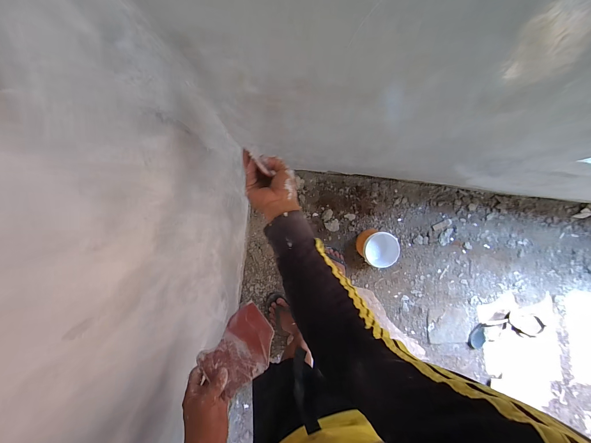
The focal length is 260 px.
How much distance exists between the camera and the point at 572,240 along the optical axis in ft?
4.149

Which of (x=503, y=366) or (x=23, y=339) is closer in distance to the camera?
(x=23, y=339)

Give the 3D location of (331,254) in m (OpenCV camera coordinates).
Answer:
(0.169, 0.156, 1.245)

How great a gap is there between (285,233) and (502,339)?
141.9 cm

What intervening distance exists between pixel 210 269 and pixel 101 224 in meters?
0.439

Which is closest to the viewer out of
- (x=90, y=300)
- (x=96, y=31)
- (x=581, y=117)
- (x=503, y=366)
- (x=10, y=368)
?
(x=10, y=368)

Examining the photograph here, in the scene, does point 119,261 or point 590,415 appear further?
point 590,415

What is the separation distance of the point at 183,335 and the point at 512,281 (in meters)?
1.454

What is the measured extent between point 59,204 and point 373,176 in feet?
3.588

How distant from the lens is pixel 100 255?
299 millimetres

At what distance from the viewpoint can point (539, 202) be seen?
1.222 meters

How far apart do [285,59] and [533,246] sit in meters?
1.490

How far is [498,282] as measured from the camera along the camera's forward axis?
126.9 centimetres

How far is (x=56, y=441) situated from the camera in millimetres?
266

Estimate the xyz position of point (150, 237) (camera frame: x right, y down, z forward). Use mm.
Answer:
(-218, 24, 395)

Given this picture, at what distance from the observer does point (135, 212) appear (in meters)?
0.350

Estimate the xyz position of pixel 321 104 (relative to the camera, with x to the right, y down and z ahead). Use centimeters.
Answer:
(4.9, -21.9, 49.0)

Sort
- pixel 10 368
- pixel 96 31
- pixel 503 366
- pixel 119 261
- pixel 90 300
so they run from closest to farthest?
pixel 10 368
pixel 96 31
pixel 90 300
pixel 119 261
pixel 503 366

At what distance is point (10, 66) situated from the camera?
187 mm

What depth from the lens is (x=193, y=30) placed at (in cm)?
31.4

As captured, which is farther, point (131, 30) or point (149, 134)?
point (149, 134)

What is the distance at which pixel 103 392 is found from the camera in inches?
12.95

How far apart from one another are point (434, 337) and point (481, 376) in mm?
315
